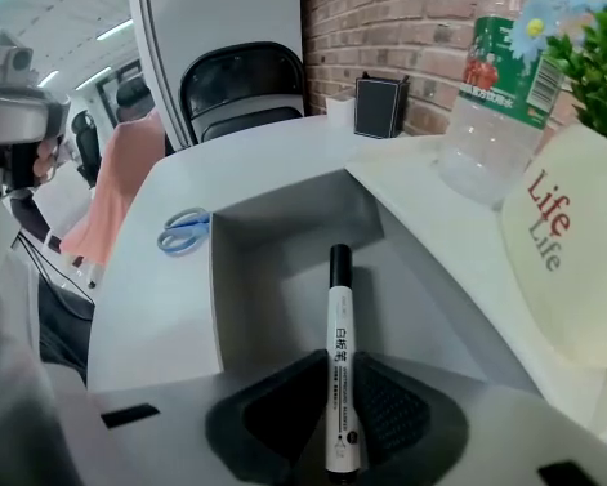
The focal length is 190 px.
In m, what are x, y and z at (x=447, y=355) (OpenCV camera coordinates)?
(0.096, 0.077, 0.096)

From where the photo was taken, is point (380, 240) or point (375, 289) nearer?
point (375, 289)

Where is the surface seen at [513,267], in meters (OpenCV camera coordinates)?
(0.106, 0.011, 0.063)

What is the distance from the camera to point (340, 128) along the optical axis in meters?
0.428

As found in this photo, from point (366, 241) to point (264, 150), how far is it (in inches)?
12.23

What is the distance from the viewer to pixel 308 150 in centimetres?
35.4

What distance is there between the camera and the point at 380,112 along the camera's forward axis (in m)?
0.325

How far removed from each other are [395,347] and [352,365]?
0.037 metres

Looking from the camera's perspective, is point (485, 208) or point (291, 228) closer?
point (485, 208)

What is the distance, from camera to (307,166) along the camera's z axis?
0.307 m

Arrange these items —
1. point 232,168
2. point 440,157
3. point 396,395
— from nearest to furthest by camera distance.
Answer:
1. point 396,395
2. point 440,157
3. point 232,168

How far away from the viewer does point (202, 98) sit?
567mm

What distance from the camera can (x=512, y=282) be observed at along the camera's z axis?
6.1cm

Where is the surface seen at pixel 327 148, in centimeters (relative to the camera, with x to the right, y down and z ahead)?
(4.1, -17.9, 35.0)

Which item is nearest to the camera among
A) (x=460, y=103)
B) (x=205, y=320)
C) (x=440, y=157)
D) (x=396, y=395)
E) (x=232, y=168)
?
(x=396, y=395)

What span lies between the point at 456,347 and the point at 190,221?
0.300 metres

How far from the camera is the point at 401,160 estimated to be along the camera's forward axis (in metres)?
0.144

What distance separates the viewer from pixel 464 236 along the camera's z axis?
8.7 cm

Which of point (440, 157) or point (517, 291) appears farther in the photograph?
point (440, 157)

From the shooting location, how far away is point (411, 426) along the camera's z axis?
0.043m

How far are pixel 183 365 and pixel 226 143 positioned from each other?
0.468 metres

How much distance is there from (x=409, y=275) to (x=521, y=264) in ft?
0.286

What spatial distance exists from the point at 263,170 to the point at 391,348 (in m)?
0.307
